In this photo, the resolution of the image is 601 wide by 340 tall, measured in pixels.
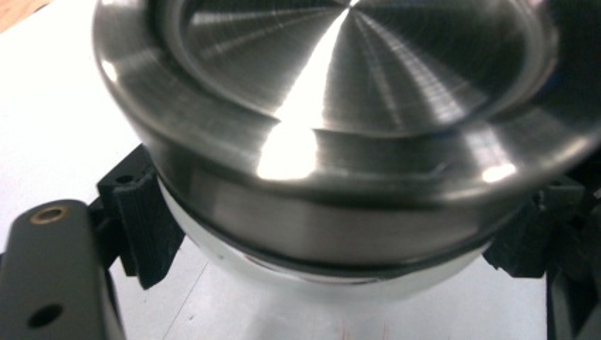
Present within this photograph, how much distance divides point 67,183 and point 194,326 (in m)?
0.143

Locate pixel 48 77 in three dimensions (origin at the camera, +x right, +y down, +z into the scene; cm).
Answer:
(-22.9, -8.5, 27.8)

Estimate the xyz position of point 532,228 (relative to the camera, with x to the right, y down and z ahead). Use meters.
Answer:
(0.055, 0.014, 0.072)

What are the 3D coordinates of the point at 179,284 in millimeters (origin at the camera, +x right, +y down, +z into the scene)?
(-74, 70, 188)

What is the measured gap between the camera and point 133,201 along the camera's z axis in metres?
0.073

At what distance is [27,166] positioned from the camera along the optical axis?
22.8 centimetres

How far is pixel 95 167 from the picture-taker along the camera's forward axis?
229 millimetres

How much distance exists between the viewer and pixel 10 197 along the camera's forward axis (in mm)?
214

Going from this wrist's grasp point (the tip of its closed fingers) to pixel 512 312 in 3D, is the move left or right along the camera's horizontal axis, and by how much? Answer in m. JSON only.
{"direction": "right", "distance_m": 0.123}

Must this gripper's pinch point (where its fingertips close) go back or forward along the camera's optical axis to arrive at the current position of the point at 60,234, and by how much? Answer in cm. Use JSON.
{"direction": "back", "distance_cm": 4.5}

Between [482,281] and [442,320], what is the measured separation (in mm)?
39

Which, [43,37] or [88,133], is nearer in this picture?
[88,133]

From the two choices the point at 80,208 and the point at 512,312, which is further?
the point at 512,312

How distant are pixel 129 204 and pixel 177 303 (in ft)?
0.441

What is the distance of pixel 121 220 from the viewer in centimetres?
7.6

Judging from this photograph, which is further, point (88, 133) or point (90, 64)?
point (90, 64)

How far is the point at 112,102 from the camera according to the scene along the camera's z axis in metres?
0.264

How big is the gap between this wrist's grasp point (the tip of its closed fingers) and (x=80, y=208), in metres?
0.068

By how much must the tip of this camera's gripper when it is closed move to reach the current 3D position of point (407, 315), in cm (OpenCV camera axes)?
(5.9, 9.1, 7.4)

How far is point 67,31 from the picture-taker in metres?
0.313

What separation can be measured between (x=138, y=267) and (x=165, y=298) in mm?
122

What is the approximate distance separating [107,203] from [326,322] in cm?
14.6

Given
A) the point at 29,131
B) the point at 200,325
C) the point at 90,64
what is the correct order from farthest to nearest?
the point at 90,64 → the point at 29,131 → the point at 200,325

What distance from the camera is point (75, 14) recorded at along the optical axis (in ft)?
1.078

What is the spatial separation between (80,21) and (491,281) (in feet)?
1.442

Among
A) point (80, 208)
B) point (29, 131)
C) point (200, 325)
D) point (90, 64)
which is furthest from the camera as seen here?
point (90, 64)

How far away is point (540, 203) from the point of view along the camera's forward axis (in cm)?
7.0
